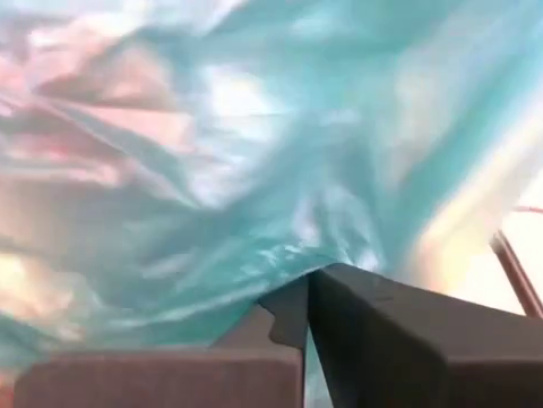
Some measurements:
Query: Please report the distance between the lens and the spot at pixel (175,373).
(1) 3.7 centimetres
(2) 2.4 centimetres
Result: (1)
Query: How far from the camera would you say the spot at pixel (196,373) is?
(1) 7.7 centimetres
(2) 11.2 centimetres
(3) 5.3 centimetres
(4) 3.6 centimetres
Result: (4)
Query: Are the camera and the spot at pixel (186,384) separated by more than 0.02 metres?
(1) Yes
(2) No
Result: (1)
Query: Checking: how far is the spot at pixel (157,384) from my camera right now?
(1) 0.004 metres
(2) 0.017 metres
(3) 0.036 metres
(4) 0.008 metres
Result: (3)
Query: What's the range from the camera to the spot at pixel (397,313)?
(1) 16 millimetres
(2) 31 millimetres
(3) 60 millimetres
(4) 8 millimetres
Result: (3)
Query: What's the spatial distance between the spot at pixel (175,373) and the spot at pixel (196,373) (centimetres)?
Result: 0.2 centimetres
